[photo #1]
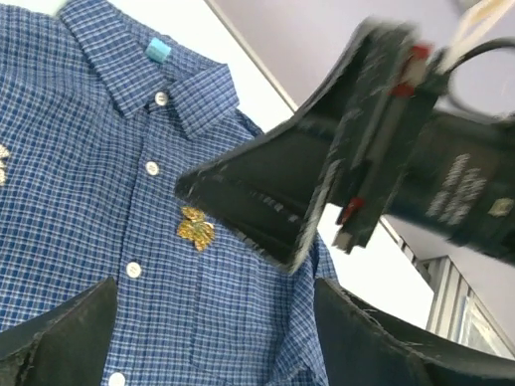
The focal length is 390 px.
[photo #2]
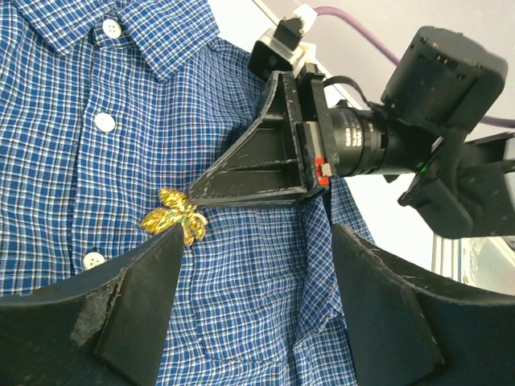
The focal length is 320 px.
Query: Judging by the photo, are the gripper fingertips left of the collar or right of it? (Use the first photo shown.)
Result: right
